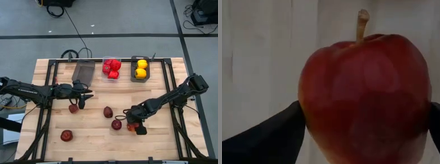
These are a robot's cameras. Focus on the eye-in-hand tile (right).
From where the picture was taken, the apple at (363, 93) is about 8 cm away.
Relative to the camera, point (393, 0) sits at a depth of 12 cm.
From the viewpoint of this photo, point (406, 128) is 8 cm away.
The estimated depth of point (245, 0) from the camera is 17 cm.
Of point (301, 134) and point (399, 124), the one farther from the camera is point (301, 134).
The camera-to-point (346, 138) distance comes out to 8 cm.
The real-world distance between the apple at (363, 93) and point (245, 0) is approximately 15 cm.
